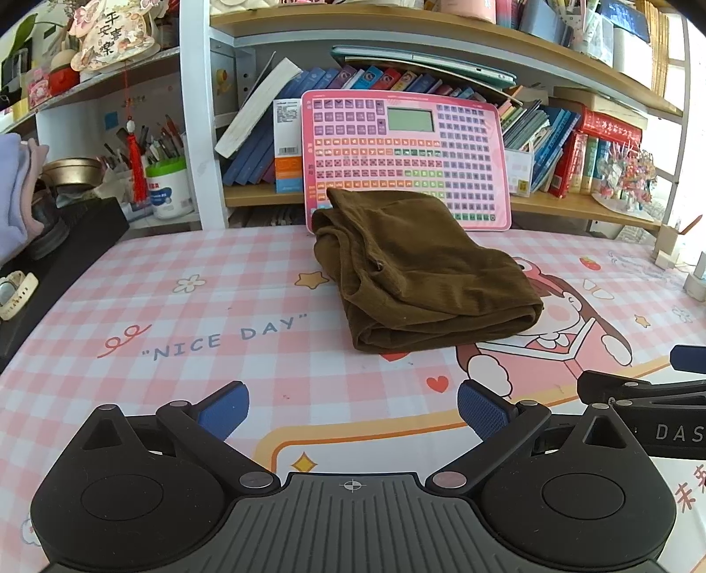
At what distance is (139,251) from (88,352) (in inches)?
8.82

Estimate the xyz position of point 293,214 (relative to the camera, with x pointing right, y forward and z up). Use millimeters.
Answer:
(-105, 549, 154)

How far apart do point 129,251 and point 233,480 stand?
49.5cm

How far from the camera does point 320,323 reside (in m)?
0.288

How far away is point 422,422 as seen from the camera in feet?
0.667

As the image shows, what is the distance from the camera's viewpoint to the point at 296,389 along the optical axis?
226 millimetres

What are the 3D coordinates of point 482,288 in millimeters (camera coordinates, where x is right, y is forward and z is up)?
(108, 264, 13)

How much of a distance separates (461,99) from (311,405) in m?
0.484

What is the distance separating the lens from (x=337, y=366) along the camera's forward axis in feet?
0.809

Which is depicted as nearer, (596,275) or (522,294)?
(522,294)

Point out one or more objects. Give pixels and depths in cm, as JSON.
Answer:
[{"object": "pink desk mat", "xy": [220, 308], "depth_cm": 30.4}, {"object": "white tub", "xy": [170, 187], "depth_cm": 47.6}, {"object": "brown garment", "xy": [423, 273], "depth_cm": 27.1}, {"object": "pink keyboard toy", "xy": [406, 154], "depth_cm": 42.9}]

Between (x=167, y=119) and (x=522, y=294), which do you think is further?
(x=167, y=119)

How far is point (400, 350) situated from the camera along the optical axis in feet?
0.852

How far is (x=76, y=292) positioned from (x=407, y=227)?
42.9 cm

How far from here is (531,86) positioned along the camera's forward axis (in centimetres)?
50.8

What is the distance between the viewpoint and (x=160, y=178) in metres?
0.462

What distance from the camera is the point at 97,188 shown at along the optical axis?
0.459 meters

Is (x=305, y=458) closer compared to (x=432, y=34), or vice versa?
(x=305, y=458)
